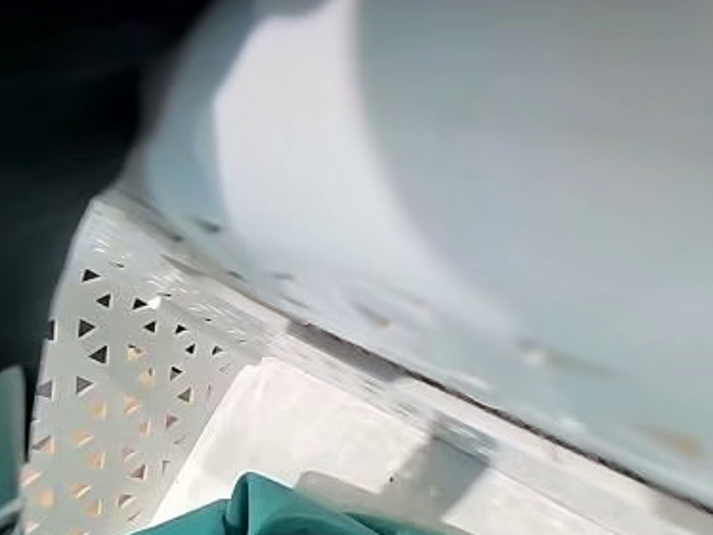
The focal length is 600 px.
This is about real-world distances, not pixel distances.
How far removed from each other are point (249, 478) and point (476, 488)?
0.363 feet

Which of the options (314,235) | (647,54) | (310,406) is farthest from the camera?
(310,406)

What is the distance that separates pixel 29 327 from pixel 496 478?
195 mm

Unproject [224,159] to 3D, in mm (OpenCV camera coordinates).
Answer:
(-15, -12, 67)

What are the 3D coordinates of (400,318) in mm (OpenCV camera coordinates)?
(5, 6, 73)

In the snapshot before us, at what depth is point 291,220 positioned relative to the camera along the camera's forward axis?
0.067 metres

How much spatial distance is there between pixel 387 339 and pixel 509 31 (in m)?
0.044

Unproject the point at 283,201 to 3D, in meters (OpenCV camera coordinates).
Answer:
(-0.008, -0.007, 0.065)

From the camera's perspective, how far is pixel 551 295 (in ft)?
0.180

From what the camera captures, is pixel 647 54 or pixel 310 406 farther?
pixel 310 406

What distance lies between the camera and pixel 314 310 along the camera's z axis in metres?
0.088

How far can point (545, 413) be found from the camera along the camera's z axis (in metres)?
0.073

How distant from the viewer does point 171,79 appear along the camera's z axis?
66 millimetres

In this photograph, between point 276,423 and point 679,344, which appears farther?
point 276,423

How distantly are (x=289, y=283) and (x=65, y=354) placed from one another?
0.179 m

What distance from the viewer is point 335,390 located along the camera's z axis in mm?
268

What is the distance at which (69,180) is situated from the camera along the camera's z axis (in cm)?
6.1

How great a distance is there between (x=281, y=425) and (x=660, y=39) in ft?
0.835

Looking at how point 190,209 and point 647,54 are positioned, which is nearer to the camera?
point 647,54

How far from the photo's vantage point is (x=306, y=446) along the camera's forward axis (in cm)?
26.7

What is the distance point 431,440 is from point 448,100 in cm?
20.8

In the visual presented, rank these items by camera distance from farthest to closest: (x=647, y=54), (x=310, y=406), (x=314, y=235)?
(x=310, y=406) > (x=314, y=235) > (x=647, y=54)

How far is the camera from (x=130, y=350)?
0.811ft
